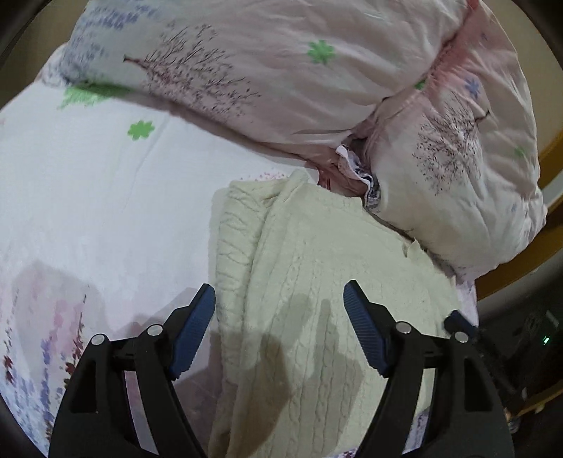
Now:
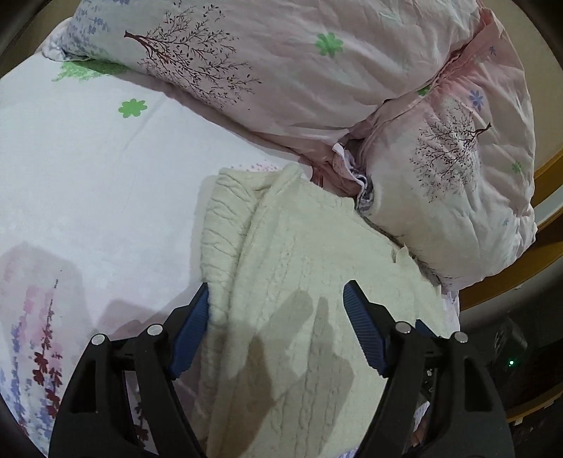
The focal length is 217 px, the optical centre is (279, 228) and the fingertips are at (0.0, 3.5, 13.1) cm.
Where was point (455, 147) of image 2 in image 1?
[456, 138]
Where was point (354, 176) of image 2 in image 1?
[359, 176]
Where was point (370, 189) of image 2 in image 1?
[377, 187]
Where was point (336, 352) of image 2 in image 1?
[350, 347]
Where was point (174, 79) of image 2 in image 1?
[177, 98]
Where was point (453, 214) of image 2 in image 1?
[460, 204]
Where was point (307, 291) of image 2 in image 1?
[319, 292]
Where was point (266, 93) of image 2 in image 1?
[266, 105]
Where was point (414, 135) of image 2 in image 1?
[414, 130]
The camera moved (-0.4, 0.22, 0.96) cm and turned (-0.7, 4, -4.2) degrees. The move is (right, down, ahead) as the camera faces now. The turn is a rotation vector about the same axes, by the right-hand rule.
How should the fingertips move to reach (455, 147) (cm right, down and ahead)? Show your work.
Match in image 1: (456, 138)
Lens distortion: too large to triangulate
Estimated depth: about 17.8 cm
Right of the camera: about 20.6 cm
Down from the camera: about -9.5 cm
Offset = (right, down, depth) - fingertips = (20.6, -9.5, 17.8) - (0.0, 3.5, 13.1) = (20.6, -13.0, 4.7) cm
Between the fingers? no
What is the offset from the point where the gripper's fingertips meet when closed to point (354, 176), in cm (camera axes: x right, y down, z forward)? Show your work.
Match in image 1: (359, 176)
Lens distortion: small
Without the rotation = (359, 176) rotated by (0.7, -4, 4.2) degrees = (346, 180)
Shift in x = 346 - 354 = -8 px, too small to triangulate
Estimated depth: about 23.6 cm
Right of the camera: about 8.7 cm
Down from the camera: about -6.0 cm
Offset = (right, down, depth) - fingertips = (8.7, -6.0, 23.6) - (0.0, 3.5, 13.1) = (8.7, -9.5, 10.5) cm
Between the fingers? no
